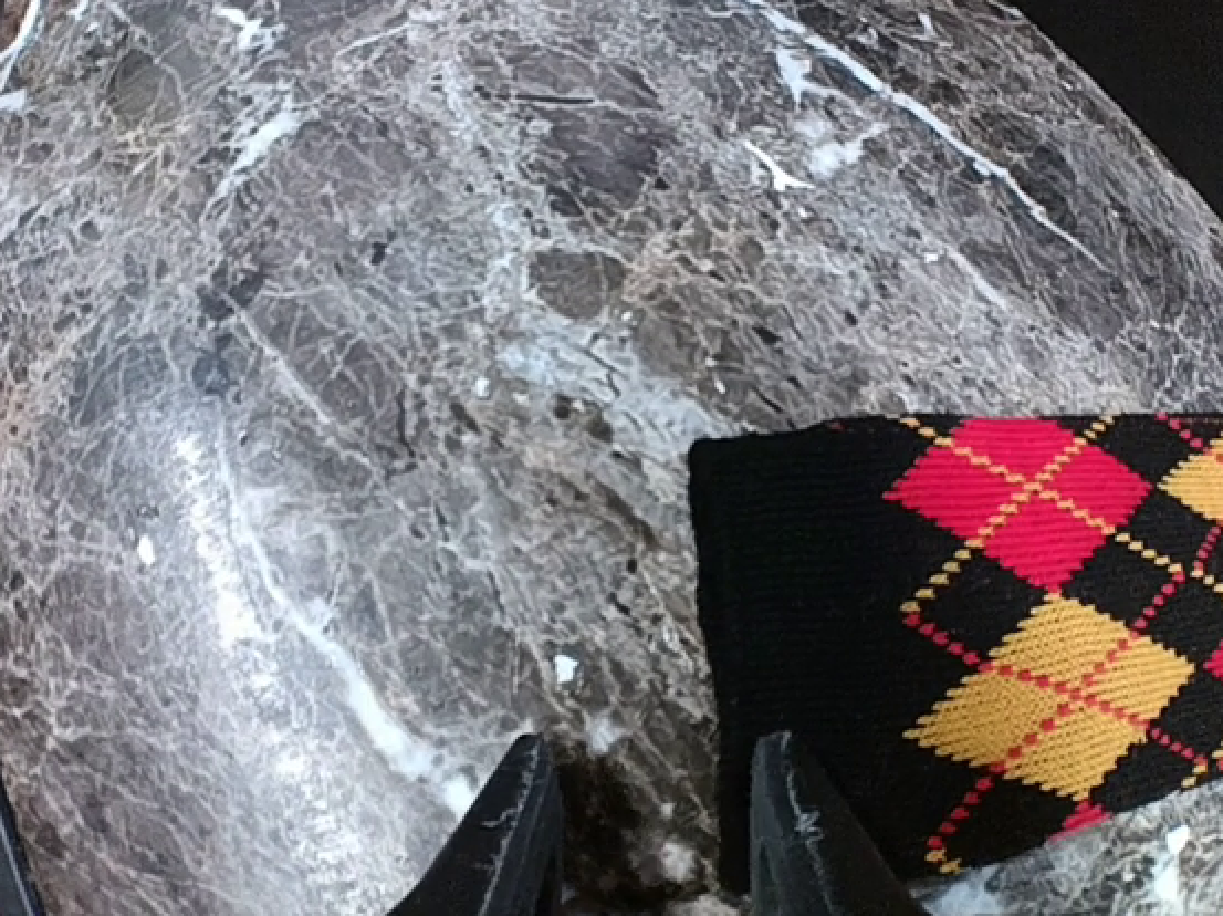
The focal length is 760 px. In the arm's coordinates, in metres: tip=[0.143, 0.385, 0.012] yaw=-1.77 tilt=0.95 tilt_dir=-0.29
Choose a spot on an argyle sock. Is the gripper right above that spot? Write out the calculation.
Argyle sock: pixel (1027, 627)
Spot straight below the gripper: (653, 770)
Offset right in the image ≈ 0.060 m
Offset up in the image ≈ 0.018 m
Image right, in the arm's axes = (cos(yaw), sin(yaw)) = (cos(-1.77), sin(-1.77)) = (-0.198, -0.980)
Image up, in the arm's axes = (-sin(yaw), cos(yaw)) = (0.980, -0.198)
Move = offset right × image right + offset up × image up = 0.060 × (-0.198, -0.980) + 0.018 × (0.980, -0.198) = (0.006, -0.062) m
Goal = tip + move = (0.143, 0.385) + (0.006, -0.062) = (0.149, 0.323) m
Distance to move = √(0.006² + (-0.062)²) = 0.062 m
Lined up (within 0.02 m)? 0.062 ≥ 0.02, so no
